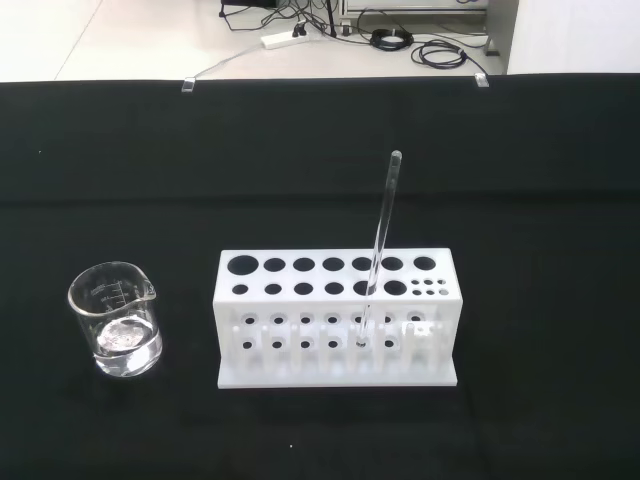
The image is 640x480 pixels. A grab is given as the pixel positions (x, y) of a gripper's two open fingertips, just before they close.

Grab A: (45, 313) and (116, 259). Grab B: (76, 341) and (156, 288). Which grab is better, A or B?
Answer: B

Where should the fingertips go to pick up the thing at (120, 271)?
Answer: [[64, 323], [162, 291]]

